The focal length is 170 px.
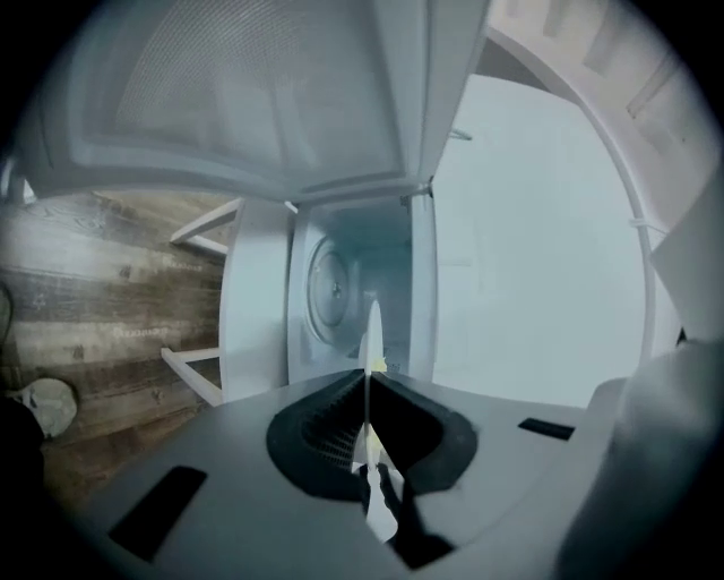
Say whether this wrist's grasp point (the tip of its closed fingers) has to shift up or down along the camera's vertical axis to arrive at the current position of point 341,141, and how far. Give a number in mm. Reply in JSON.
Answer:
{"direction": "up", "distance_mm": 188}

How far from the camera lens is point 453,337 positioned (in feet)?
1.638

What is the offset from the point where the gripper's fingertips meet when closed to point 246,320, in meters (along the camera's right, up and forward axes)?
(-0.180, 0.008, 0.108)

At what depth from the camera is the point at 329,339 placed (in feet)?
1.152

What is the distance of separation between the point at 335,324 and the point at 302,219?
234 mm

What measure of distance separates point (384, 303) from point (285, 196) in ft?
1.212

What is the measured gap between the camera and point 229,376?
18.4 cm

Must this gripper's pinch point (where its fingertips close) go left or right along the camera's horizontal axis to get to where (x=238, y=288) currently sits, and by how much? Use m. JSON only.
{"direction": "left", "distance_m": 0.184}

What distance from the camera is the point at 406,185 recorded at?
8.56 inches

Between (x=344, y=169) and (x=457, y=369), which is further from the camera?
(x=457, y=369)

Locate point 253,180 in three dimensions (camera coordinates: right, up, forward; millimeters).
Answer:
(-127, 124, 157)

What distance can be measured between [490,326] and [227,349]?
0.668 meters

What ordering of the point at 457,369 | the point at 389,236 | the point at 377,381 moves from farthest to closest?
1. the point at 457,369
2. the point at 389,236
3. the point at 377,381

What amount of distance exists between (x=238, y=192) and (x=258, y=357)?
236 mm

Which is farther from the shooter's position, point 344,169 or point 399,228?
point 399,228

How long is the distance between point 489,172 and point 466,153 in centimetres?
12.3

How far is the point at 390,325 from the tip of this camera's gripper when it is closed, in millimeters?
386

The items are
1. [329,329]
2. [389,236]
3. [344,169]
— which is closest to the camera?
[344,169]

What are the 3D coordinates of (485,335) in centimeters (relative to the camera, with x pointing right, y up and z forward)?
(39.9, -15.5, 48.3)

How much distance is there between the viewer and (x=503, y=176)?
0.488 metres

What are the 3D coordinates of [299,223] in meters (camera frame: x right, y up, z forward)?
(-0.118, 0.118, 0.288)

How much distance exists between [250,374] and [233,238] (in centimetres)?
20.1

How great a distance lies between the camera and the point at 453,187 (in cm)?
53.4

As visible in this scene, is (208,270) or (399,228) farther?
(208,270)

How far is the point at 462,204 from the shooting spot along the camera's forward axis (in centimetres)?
52.4

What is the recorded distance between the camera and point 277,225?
0.882ft

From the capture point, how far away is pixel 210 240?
424mm
